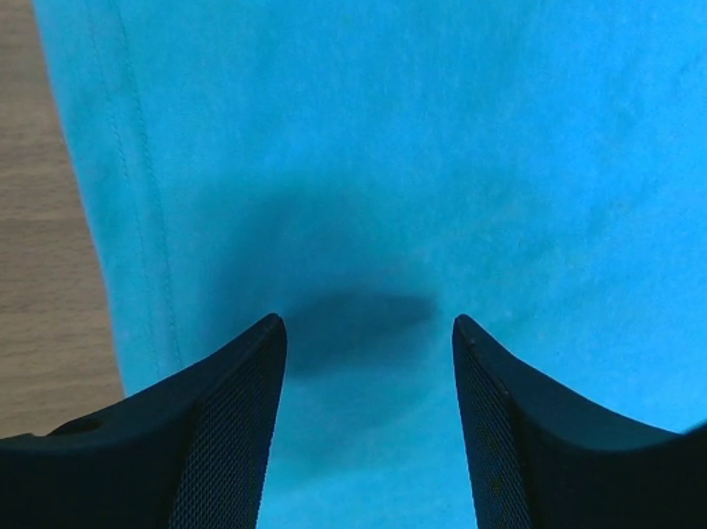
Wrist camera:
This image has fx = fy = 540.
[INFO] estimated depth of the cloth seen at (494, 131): 0.14 m
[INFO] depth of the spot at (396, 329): 0.16 m
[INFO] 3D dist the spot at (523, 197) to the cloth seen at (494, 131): 0.02 m
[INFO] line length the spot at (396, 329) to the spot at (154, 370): 0.07 m
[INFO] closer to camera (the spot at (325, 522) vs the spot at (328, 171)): the spot at (328, 171)
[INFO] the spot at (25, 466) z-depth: 0.05 m
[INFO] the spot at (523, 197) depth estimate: 0.15 m
